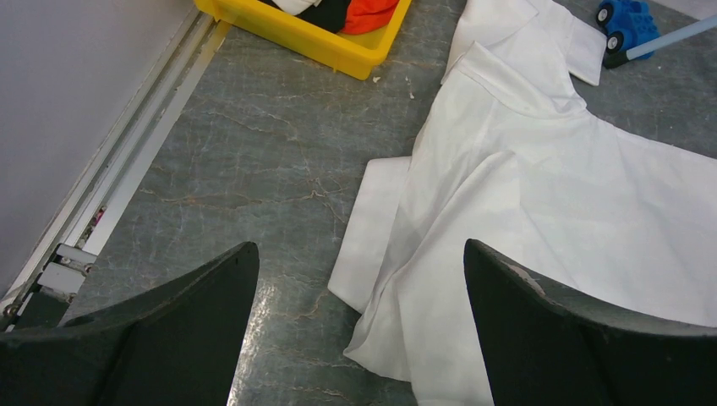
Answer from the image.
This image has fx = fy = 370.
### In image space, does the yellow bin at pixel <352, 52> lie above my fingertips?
yes

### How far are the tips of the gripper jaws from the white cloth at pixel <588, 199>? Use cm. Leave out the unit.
39.4

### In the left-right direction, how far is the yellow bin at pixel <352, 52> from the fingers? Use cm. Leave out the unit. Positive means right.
-0.9

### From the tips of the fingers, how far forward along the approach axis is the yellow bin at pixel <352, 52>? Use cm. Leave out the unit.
27.8

